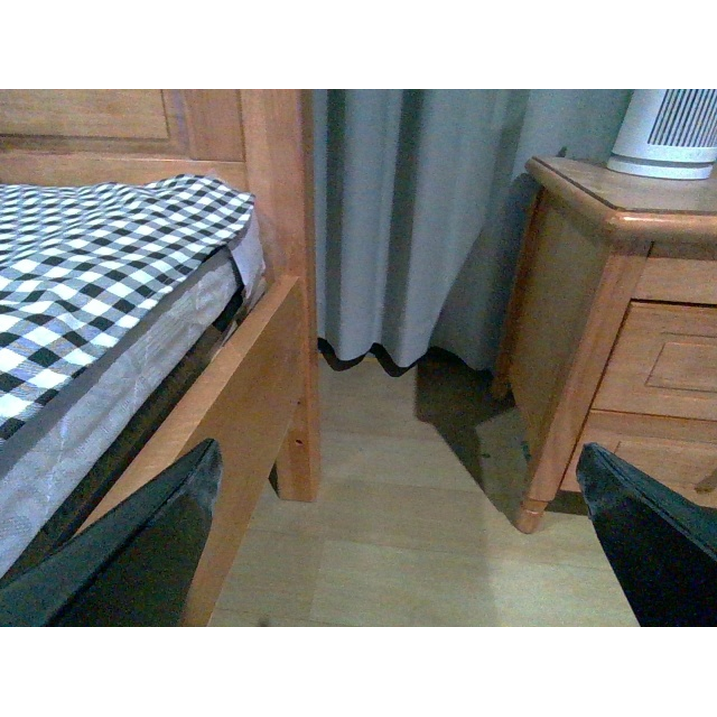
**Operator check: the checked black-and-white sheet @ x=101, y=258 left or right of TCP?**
left

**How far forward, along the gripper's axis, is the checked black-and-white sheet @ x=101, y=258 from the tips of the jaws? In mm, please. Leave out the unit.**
209

